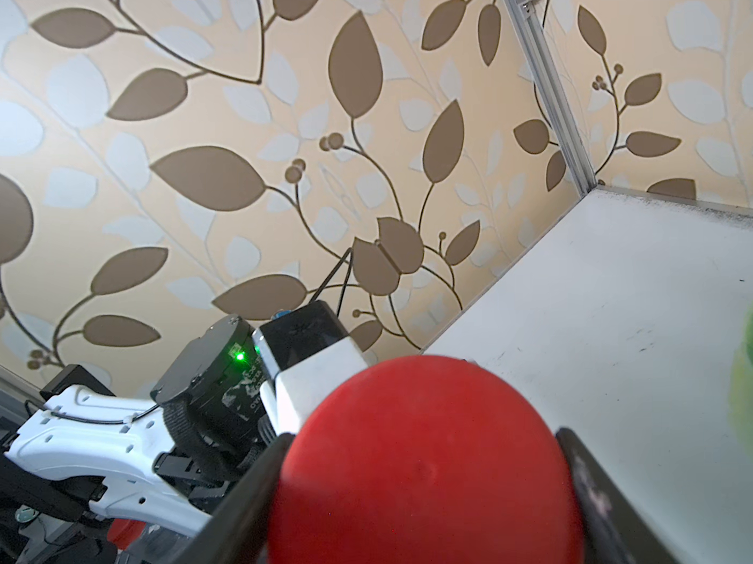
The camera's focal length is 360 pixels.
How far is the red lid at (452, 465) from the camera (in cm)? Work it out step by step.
Physical span: about 6.2 cm
Edges: (283, 465), (566, 465)
Span in the image = 566 - 283 = 283 px
Depth = focal length * physical span / span in the image = 360 * 6.2 / 283 = 7.9 cm
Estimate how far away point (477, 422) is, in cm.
8.2
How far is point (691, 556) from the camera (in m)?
0.338
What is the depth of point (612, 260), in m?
0.641
